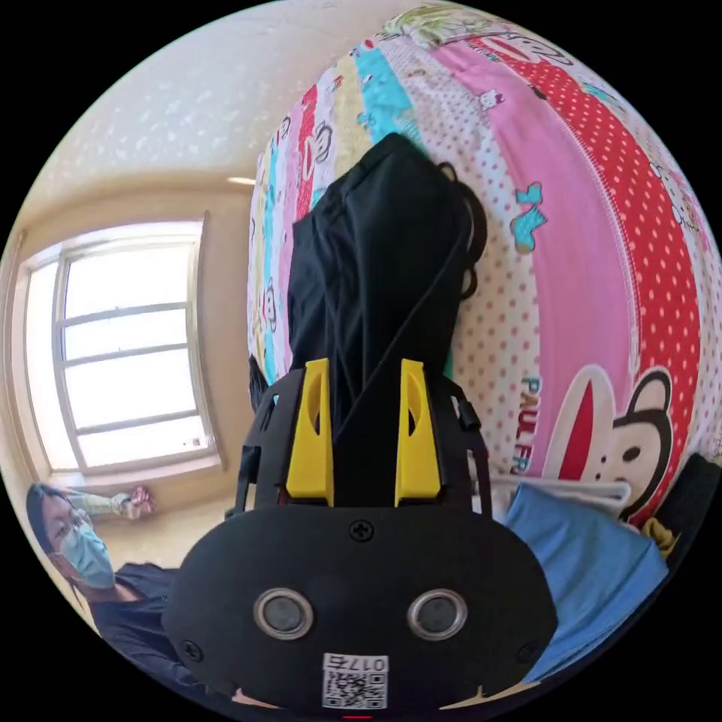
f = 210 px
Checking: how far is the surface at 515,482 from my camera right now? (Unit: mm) 180 mm
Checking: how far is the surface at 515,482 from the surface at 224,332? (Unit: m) 1.675 m
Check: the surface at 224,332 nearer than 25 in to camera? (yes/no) no
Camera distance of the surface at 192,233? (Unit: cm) 114.6 cm
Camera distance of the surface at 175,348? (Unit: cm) 124.9 cm
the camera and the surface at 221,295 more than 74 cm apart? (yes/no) yes
